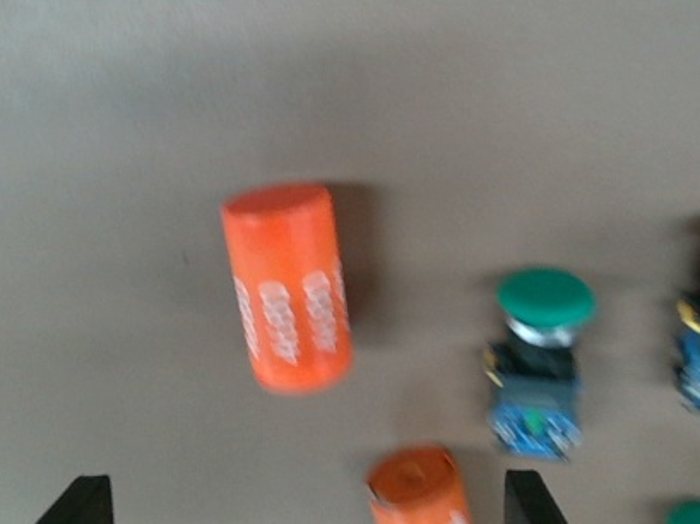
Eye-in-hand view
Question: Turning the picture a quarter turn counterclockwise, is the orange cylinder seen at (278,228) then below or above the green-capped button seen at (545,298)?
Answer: below

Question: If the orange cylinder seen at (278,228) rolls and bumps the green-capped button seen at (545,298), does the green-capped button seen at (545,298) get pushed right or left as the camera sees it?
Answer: right

